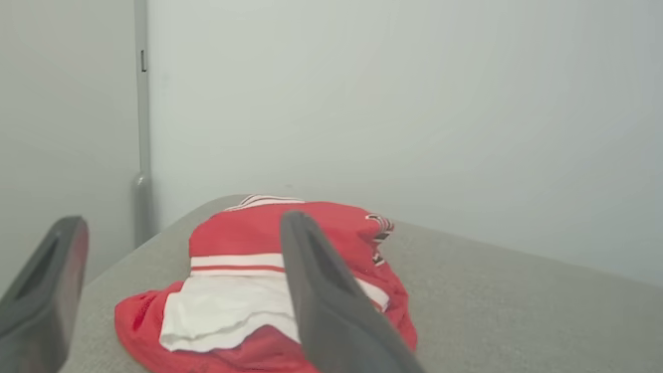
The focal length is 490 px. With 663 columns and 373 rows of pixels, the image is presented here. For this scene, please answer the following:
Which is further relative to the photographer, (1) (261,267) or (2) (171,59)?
(2) (171,59)

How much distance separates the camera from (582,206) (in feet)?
2.25

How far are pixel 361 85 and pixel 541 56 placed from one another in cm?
21.2

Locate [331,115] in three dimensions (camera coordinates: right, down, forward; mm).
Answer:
(-3, -104, 739)

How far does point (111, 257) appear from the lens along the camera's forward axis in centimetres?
81.3

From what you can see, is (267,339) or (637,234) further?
(637,234)

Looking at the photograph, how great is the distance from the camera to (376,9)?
0.68m

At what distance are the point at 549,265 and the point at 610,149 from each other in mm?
220

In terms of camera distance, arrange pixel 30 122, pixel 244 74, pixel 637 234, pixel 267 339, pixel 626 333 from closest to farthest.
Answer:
pixel 267 339 < pixel 626 333 < pixel 30 122 < pixel 637 234 < pixel 244 74

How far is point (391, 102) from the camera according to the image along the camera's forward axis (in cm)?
70.8

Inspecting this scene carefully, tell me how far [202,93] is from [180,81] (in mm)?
46

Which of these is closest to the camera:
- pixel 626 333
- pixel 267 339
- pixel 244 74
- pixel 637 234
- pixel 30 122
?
pixel 267 339

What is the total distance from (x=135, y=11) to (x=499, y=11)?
1.684ft

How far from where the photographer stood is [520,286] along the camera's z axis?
18.09 inches

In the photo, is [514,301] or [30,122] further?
[30,122]

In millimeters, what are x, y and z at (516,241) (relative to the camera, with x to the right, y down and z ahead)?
(238, 73, 721)

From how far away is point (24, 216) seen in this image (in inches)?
23.69

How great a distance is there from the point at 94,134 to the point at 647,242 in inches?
29.60

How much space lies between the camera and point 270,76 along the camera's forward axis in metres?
0.74

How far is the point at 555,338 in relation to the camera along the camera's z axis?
1.291 feet

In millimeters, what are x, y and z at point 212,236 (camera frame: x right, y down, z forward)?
(-100, 43, 407)

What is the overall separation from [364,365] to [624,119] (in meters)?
0.67

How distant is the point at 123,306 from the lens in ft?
1.06
